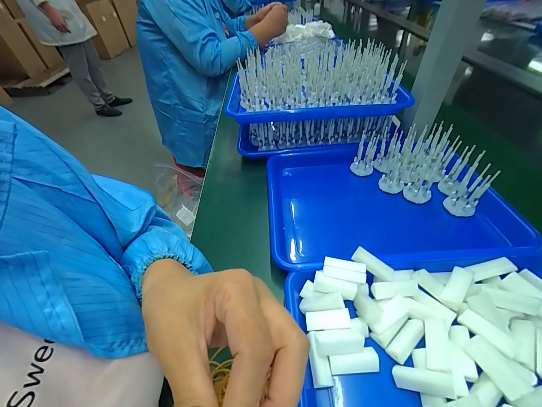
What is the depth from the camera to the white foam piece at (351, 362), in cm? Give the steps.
Opposite edges: (329, 363), (378, 358)
Real span across the view ~ 4.8 cm
Apparent span = sqrt((378 - 329)**2 + (363 - 358)**2) = 49 px
Focal length ~ 240 px
Depth = focal length * real span / apparent span = 240 * 4.8 / 49 = 23.5 cm
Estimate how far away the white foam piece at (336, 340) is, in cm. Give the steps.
Opposite edges: (315, 344), (364, 338)
Real span across the view ~ 4.9 cm
Apparent span = sqrt((364 - 315)**2 + (344 - 338)**2) = 49 px
Depth = focal length * real span / apparent span = 240 * 4.9 / 49 = 24.0 cm
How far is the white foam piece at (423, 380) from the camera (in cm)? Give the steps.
Opposite edges: (392, 376), (453, 386)
Real span across the view ~ 5.4 cm
Apparent span = sqrt((453 - 392)**2 + (386 - 376)**2) = 62 px
Depth = focal length * real span / apparent span = 240 * 5.4 / 62 = 20.9 cm
